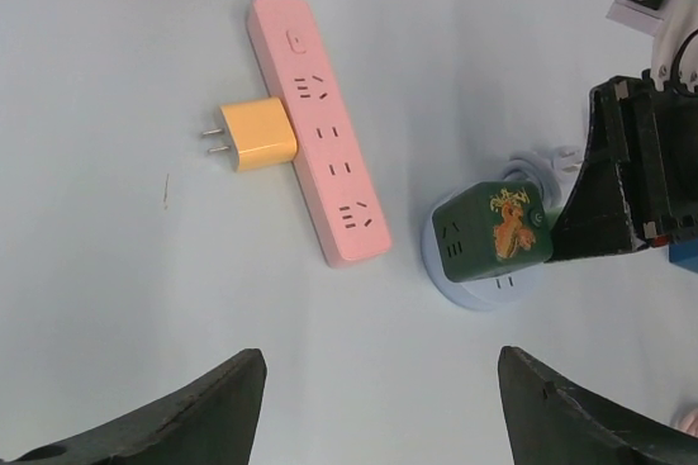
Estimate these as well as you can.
Q: Which side should I shove the dark green cube at [492, 228] from, left or right, so it slides out of the frame across the closer side edge?
A. right B. left
A: B
Q: Sliding the dark green cube at [492, 228] straight sideways out of the frame, which way is the longer trip, left or right?
A. right B. left
A: B
Q: Annotating this image, I draw a line starting at the gripper and ending at the pink power strip. Does it head right or left?
A. left B. right
A: A
